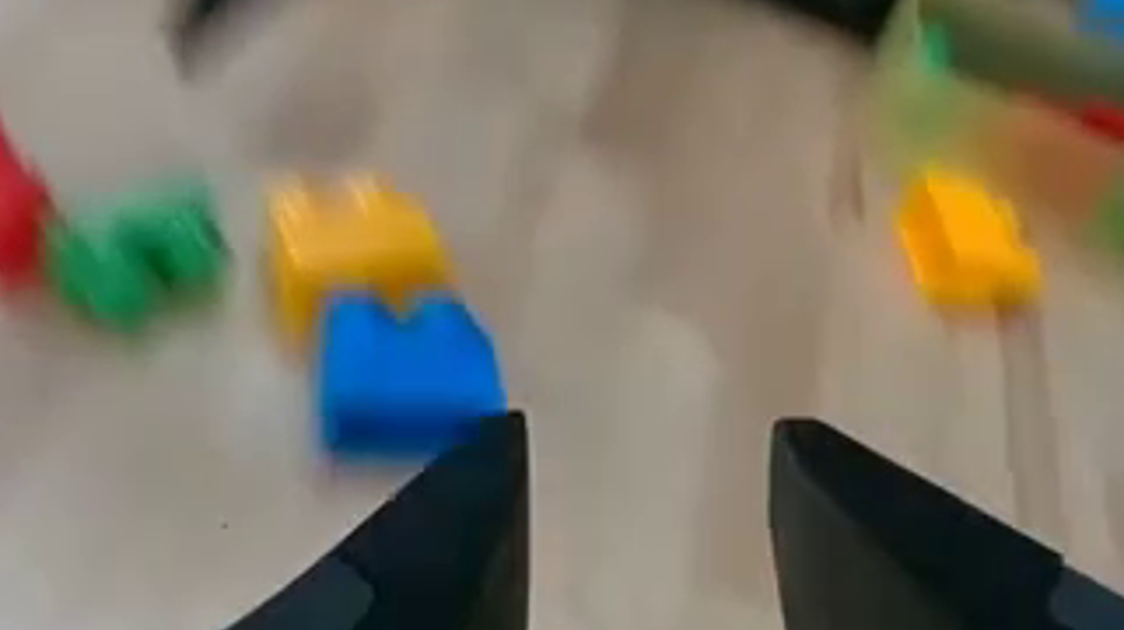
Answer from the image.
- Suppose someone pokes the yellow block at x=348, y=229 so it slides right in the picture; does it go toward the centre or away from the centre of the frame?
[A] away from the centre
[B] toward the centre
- [B]
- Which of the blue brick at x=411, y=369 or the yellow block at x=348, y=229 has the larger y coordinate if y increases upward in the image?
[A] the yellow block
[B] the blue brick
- [A]
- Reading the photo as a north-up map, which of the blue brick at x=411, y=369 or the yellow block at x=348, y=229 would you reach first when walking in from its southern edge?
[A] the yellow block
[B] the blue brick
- [B]
